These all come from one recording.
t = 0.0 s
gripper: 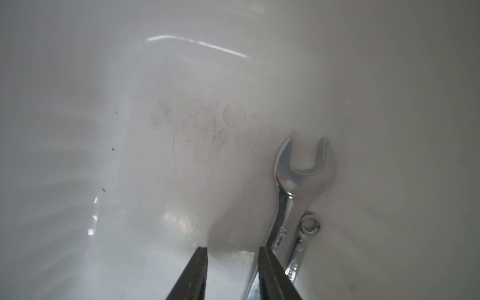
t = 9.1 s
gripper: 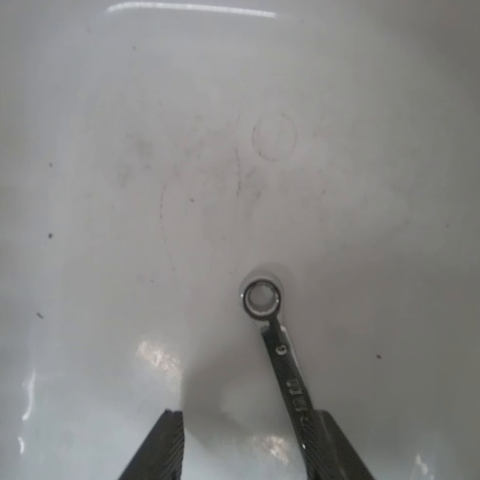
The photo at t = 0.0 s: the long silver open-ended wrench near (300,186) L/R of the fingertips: right
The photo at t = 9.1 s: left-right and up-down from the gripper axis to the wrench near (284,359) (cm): right by 1.0, up by 1.1
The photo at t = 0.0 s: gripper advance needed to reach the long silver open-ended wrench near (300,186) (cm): 1.7
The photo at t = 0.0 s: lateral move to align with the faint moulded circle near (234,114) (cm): left by 0.1
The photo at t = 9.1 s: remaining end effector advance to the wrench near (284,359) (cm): 1.0
